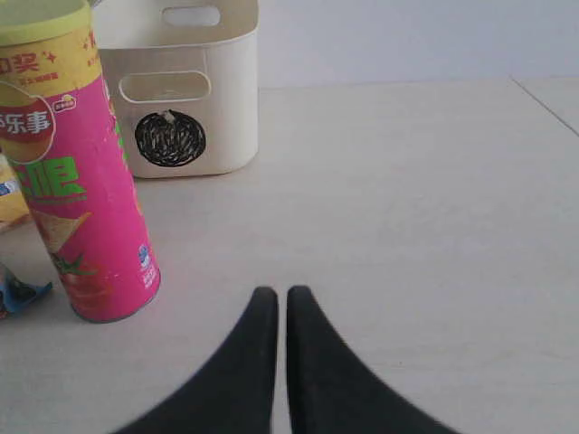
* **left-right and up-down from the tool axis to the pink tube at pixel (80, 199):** Left: 120 millimetres / down: 21 millimetres.
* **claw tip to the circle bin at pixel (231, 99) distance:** 330 millimetres.
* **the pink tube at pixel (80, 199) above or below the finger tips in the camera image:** Above.
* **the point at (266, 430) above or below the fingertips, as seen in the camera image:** Below.
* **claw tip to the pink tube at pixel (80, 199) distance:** 192 millimetres.
